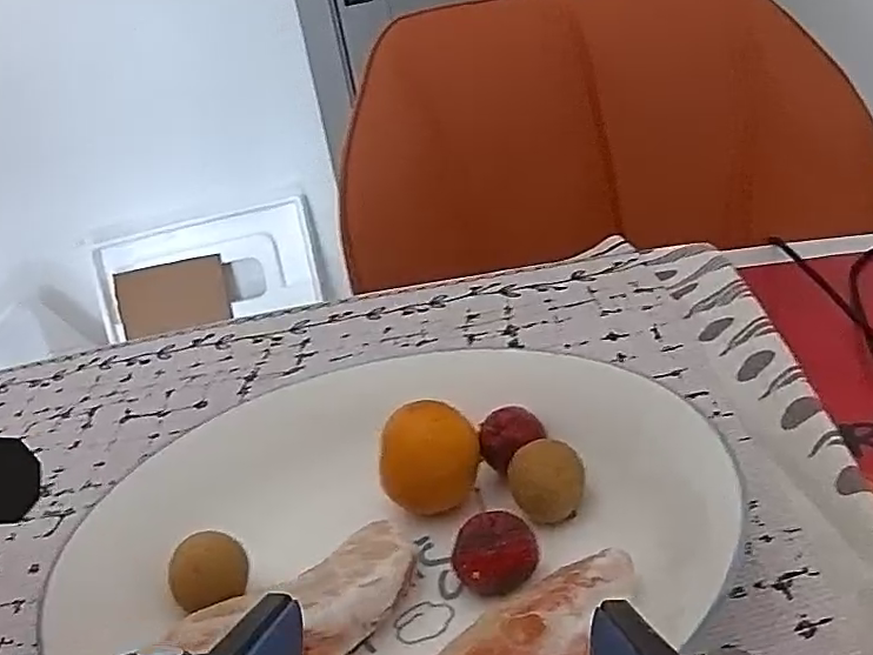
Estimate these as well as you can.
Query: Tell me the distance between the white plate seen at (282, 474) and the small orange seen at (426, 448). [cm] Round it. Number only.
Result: 6
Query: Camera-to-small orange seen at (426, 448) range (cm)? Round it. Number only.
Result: 28
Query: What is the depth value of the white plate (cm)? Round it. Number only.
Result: 32
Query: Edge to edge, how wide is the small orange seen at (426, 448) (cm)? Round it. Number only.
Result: 3
